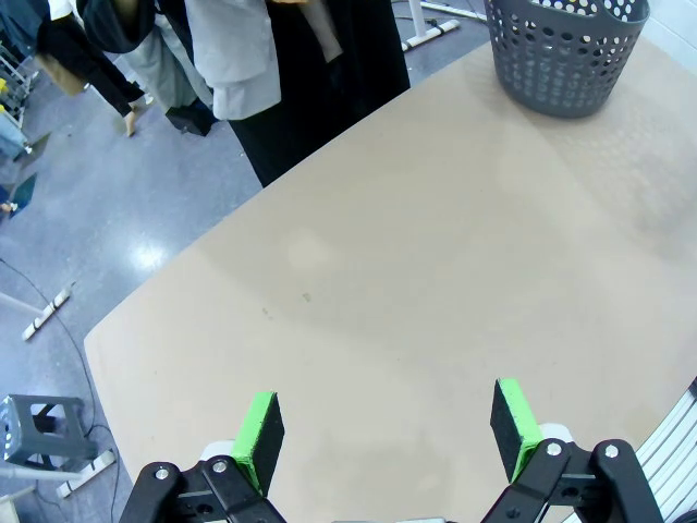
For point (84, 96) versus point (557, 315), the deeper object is point (84, 96).
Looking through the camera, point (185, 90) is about 1.81m away.
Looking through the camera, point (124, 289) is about 1.65m away.
